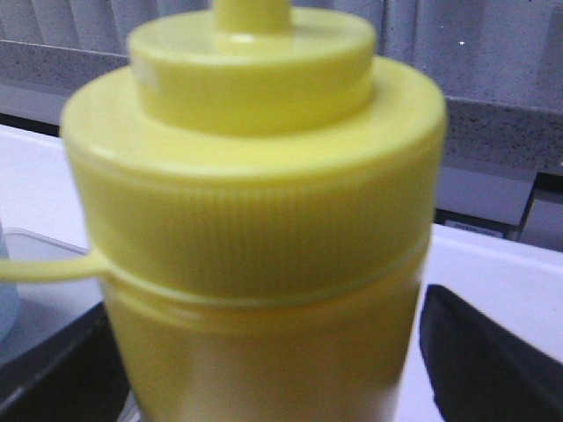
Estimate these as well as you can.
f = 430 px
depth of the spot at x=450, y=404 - 10 cm
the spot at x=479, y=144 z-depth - 28 cm
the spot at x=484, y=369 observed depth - 9 cm
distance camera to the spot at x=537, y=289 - 27 cm
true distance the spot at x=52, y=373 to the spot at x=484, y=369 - 8 cm
